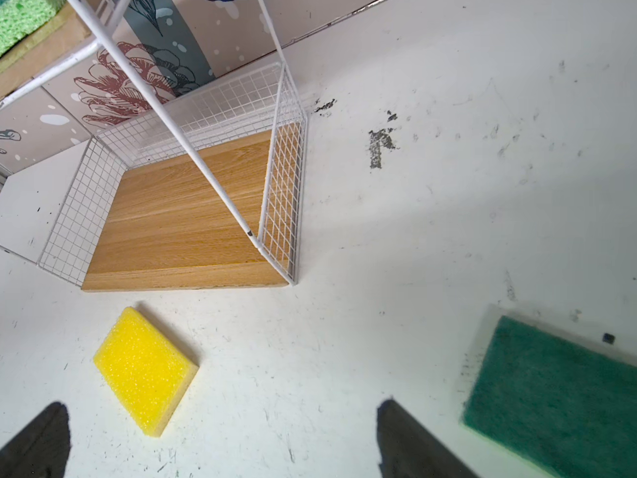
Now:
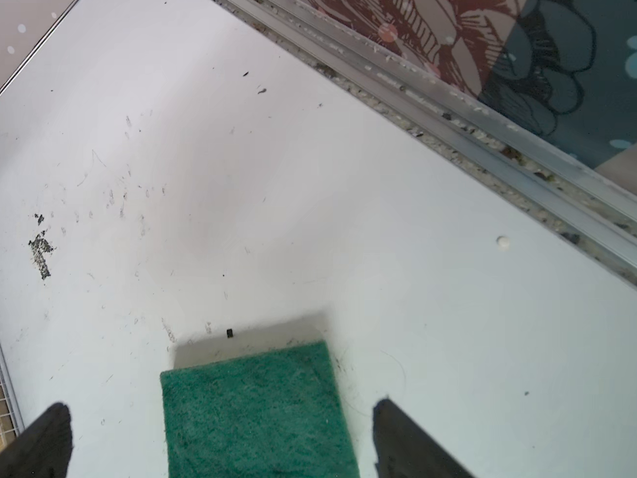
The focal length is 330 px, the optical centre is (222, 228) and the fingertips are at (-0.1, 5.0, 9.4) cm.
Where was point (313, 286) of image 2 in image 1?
out of view
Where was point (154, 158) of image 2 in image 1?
[583, 117]
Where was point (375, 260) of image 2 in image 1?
out of view
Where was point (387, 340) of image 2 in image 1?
out of view
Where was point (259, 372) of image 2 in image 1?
out of view
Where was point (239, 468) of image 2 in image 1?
[577, 465]
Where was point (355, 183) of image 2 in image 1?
out of view
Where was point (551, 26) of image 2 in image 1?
out of view
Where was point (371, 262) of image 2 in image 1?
out of view
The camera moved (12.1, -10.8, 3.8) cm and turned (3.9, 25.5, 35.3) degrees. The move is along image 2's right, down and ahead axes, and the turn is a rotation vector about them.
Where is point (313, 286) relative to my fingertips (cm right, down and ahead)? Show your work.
Match in image 1: out of view, so can't triangulate
Estimated depth ≈ 22.7 cm
Right of the camera ≈ 6.3 cm
Down from the camera ≈ 3.7 cm
From the fingertips = (right, down, depth) − fingertips = (6.3, 3.7, 22.7) − (-0.1, 5.0, 9.4) = (6.4, -1.3, 13.3) cm
Between the fingers? no
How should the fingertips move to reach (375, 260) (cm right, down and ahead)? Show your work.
Match in image 1: out of view, so can't triangulate
Estimated depth ≈ 21.7 cm
Right of the camera = (x − centre x) × depth ÷ focal length = (375 − 222) × 21.7 ÷ 330 = 10.1 cm
Down from the camera = (y − centre y) × depth ÷ focal length = (260 − 228) × 21.7 ÷ 330 = 2.1 cm
From the fingertips = (right, down, depth) − fingertips = (10.1, 2.1, 21.7) − (-0.1, 5.0, 9.4) = (10.2, -2.9, 12.3) cm
Between the fingers? no
